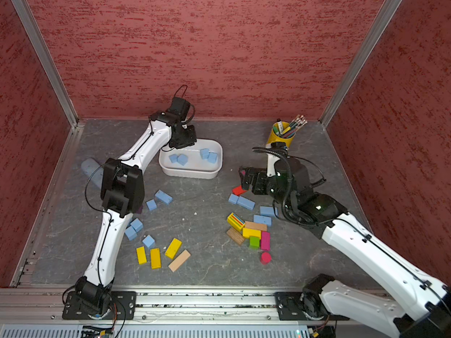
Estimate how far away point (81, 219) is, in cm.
92.4
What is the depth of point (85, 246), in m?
0.87
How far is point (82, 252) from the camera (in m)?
0.85
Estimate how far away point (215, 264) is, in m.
0.83
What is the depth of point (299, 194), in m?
0.57
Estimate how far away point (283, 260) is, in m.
0.84
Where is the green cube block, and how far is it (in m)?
(254, 243), 0.846 m
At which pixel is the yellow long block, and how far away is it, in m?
(173, 249), 0.850 m
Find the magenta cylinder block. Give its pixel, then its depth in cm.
(265, 258), 82.8 cm
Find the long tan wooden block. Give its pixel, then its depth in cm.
(175, 264), 82.1 cm
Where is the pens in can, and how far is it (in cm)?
(288, 131), 101.6 cm
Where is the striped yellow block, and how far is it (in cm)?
(234, 220), 89.9 cm
